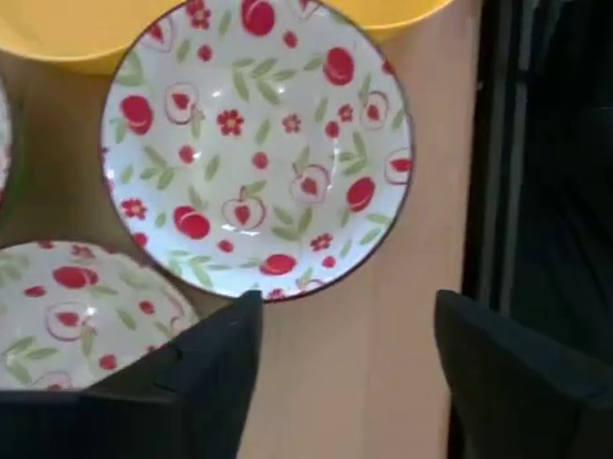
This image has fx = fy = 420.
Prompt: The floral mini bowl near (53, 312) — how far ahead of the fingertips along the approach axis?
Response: around 69 millimetres

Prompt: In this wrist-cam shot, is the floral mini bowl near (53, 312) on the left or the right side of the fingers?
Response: left

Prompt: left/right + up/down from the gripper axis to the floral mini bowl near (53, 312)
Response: left 123 millimetres, down 43 millimetres

